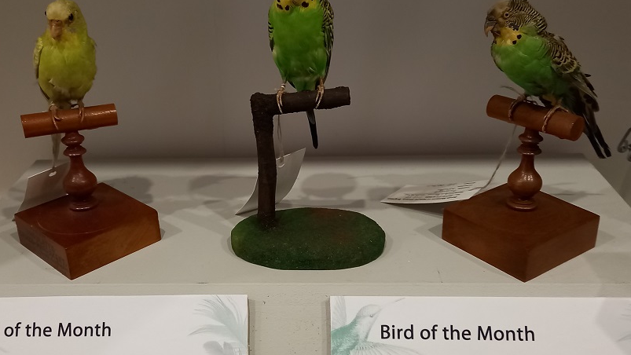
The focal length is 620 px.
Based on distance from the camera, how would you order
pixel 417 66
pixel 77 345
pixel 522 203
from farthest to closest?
pixel 417 66 > pixel 522 203 > pixel 77 345

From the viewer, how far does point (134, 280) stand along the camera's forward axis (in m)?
0.74

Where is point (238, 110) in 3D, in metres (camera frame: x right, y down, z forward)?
(-0.13, -0.11, 1.06)

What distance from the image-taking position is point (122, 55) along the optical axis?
1.01m

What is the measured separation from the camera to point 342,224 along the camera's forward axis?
32.7 inches

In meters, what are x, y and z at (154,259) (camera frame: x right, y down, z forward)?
(-0.21, 0.11, 0.79)

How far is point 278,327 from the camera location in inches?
28.4

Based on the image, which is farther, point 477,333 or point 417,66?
point 417,66

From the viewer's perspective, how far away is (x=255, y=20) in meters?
0.99

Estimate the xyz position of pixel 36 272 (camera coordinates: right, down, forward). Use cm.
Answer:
(-35, 12, 76)

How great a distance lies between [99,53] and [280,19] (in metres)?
0.42

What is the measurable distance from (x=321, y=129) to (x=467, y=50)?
27 cm

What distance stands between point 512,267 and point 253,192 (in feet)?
1.18

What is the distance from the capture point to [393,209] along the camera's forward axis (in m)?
0.93

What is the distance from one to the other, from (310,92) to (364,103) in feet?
1.04

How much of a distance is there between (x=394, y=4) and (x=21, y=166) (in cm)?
71

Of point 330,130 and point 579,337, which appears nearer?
point 579,337

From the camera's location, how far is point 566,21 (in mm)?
1011

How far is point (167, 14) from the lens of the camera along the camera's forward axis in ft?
3.23

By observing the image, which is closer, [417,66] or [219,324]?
[219,324]

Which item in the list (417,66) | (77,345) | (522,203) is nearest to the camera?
(77,345)

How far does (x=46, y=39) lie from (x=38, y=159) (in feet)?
1.40

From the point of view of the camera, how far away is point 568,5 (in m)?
1.00
